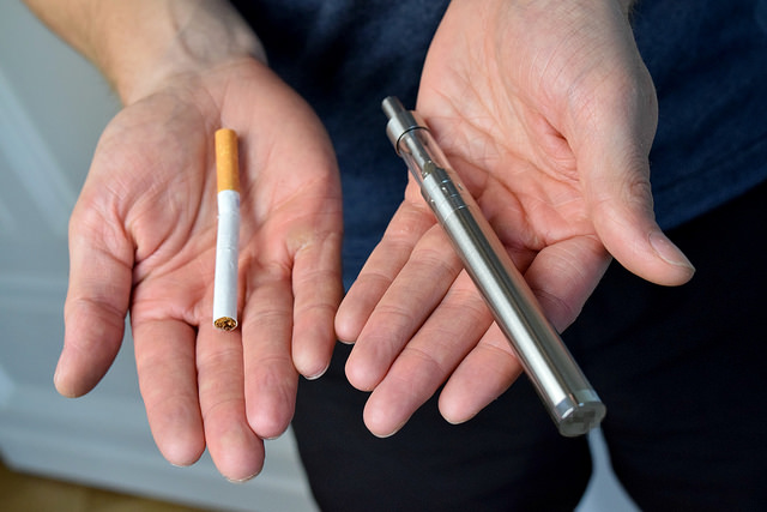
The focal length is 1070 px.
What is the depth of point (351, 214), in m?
0.544
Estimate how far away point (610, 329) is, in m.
0.491
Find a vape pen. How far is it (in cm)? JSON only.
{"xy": [495, 277], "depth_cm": 40.3}
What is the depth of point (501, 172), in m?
0.474
